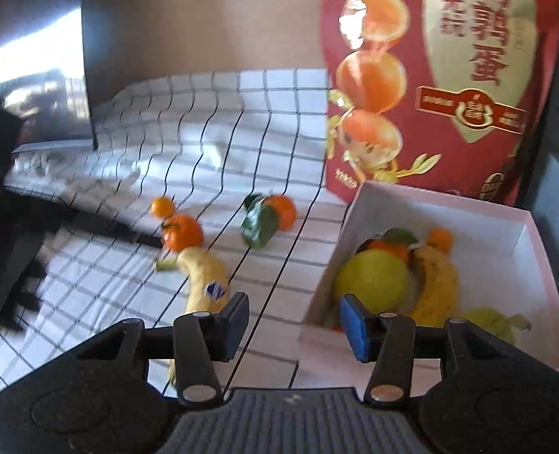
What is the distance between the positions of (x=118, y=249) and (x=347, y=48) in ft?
1.213

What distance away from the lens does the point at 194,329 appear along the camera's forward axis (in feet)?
0.279

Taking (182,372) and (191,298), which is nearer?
(182,372)

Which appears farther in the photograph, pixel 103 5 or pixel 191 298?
pixel 103 5

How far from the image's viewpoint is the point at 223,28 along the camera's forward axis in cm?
41.4

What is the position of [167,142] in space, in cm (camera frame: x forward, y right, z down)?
(50.0, -19.0, -14.1)

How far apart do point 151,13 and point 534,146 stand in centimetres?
60.4

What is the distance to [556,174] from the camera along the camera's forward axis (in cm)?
24.1

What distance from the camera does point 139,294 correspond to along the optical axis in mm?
317

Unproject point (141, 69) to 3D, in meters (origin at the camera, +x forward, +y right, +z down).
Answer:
(0.497, -0.259, -0.290)

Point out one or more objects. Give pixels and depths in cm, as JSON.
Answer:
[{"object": "pink box", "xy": [537, 262], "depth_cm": 22.7}, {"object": "loose banana", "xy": [205, 279], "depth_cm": 28.0}]

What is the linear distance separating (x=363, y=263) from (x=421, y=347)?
168 millimetres

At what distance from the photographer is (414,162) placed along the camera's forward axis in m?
0.315

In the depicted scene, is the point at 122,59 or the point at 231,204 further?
the point at 122,59

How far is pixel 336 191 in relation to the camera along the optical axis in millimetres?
423

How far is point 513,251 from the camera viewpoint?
0.293 metres

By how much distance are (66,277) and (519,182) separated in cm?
56.3

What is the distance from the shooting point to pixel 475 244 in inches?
12.17
